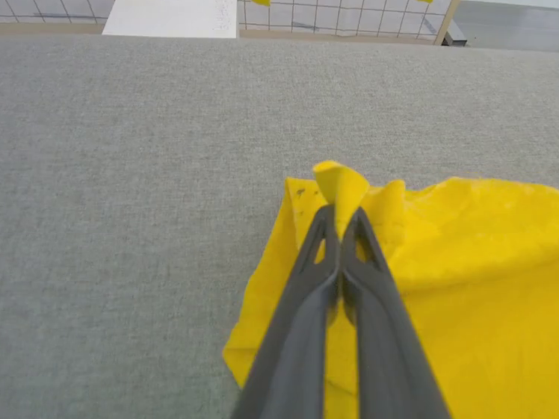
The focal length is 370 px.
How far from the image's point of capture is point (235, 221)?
0.628 ft

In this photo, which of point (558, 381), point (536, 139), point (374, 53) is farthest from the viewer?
point (374, 53)

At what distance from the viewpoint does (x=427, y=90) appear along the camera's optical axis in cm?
26.0

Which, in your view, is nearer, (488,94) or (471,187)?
(471,187)

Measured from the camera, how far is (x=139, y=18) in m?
0.67

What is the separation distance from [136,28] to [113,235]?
600 mm

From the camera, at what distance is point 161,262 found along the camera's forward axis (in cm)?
18.0

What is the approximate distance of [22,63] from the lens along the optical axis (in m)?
0.27

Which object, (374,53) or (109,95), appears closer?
(109,95)

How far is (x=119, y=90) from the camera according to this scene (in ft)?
0.81

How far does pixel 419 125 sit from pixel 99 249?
0.20m

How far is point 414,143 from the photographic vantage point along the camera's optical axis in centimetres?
22.6

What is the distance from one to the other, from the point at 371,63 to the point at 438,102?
0.213ft

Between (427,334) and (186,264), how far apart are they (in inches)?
4.58

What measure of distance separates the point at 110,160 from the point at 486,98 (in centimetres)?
26.2

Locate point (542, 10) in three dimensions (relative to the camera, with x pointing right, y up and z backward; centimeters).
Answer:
(77.1, 59.0, -94.0)

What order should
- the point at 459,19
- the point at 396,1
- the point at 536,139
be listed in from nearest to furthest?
the point at 536,139 → the point at 396,1 → the point at 459,19

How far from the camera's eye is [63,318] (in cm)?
16.7

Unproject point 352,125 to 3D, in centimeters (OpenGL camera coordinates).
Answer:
(4.8, 5.6, -23.4)

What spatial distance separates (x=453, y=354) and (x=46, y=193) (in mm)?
215

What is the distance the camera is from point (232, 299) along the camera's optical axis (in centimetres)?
17.0

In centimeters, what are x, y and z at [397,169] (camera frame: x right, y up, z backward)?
(7.1, 2.5, -21.2)

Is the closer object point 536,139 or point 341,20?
point 536,139
